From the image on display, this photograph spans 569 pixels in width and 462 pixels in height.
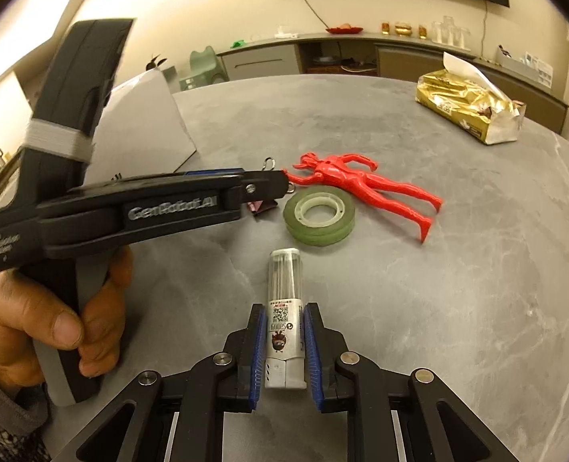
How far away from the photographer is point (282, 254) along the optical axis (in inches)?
5.54

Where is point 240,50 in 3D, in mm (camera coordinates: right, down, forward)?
(-299, -1255, 1354)

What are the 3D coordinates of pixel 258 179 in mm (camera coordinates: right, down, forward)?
(-15, -29, 138)

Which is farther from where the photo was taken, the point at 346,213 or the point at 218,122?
the point at 218,122

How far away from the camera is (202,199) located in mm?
87

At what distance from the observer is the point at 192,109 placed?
1.430 ft

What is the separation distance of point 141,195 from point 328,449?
0.132 metres

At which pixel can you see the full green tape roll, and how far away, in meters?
[319, 215], 0.169 meters

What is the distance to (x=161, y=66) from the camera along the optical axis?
1.958 meters

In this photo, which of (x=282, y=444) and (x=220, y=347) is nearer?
(x=282, y=444)

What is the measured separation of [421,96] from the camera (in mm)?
265

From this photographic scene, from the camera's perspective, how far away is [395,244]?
14.6cm

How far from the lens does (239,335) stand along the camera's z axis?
9.3 cm

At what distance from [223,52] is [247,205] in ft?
5.901

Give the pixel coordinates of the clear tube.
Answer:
(285,315)

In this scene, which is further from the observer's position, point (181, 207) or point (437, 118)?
point (437, 118)

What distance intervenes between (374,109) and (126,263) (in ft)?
1.031

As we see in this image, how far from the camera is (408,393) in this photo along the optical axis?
0.192 ft

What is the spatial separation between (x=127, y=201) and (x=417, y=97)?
363mm
